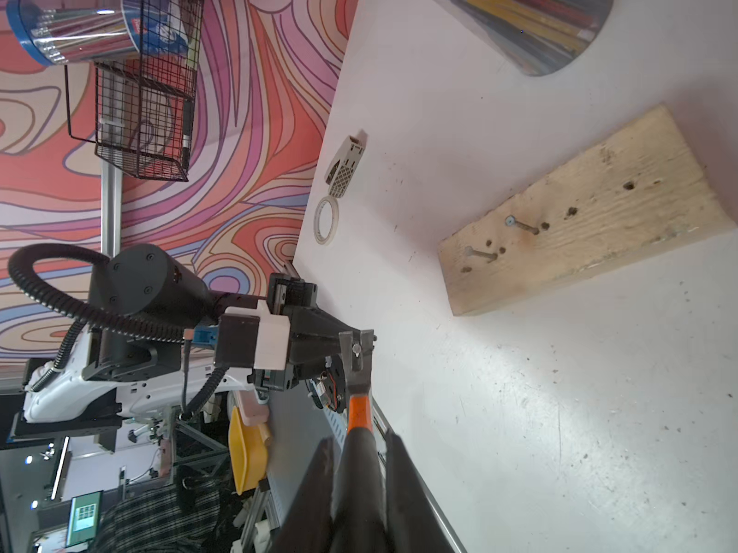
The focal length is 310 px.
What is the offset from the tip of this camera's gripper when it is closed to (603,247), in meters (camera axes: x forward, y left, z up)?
(0.132, -0.170, 0.070)

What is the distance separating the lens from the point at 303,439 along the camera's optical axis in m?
0.678

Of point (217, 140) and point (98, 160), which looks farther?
point (217, 140)

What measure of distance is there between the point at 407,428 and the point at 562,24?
44.0cm

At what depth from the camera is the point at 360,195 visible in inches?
21.85

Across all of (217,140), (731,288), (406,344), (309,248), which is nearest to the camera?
(731,288)

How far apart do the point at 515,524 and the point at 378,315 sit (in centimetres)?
28.6

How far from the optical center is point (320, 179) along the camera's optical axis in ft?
2.223

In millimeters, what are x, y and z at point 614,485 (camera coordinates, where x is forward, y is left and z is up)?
(247, -192, -152)

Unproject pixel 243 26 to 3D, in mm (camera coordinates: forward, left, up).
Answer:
(548, 224, 417)

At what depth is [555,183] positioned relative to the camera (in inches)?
10.10

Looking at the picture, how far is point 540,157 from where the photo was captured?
1.001 feet

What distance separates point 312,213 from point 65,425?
514mm

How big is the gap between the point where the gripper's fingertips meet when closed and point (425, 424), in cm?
34.4

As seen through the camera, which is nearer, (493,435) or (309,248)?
(493,435)

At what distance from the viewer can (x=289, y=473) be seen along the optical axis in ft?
2.354

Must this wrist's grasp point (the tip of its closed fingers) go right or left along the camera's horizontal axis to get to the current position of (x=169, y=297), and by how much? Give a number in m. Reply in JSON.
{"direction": "left", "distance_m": 0.159}

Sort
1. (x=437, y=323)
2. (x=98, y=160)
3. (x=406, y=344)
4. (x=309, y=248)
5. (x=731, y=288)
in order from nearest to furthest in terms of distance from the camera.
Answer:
1. (x=731, y=288)
2. (x=437, y=323)
3. (x=406, y=344)
4. (x=98, y=160)
5. (x=309, y=248)

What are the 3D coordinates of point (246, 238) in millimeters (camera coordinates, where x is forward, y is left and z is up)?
(729, 290, 85)

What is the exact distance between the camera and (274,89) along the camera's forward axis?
0.615 m

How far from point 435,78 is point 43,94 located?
0.572 meters

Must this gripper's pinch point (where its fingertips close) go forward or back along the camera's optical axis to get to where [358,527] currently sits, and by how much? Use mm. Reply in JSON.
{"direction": "back", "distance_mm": 33}

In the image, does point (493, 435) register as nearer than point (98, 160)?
Yes

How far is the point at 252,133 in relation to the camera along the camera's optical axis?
2.082ft

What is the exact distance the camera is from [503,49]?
0.281 m

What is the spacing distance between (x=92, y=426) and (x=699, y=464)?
0.634 meters

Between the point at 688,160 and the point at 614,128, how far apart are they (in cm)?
8.0
